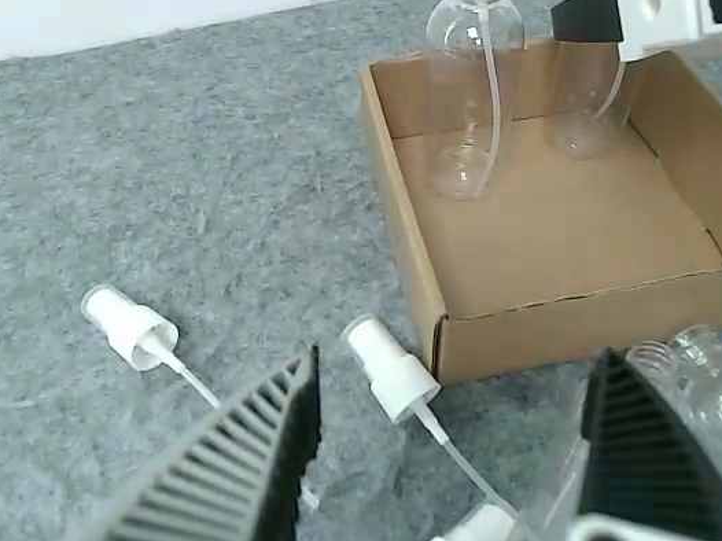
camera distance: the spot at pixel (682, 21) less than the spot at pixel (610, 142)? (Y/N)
Y
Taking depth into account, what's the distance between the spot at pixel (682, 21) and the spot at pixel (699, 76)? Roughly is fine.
0.10 meters
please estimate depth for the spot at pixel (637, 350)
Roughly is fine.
0.27 meters
